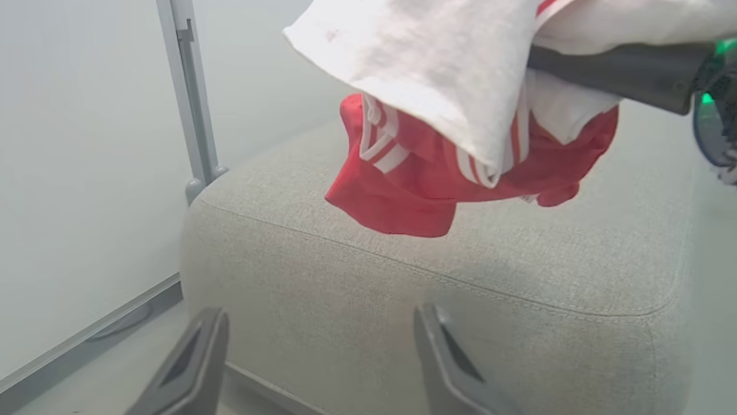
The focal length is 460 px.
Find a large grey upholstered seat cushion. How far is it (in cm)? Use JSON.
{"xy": [554, 281], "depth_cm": 34.9}
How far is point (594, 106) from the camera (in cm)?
17.7
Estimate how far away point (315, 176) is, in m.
0.512
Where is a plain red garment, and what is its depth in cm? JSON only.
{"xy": [407, 176], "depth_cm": 21.6}
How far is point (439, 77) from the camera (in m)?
0.156
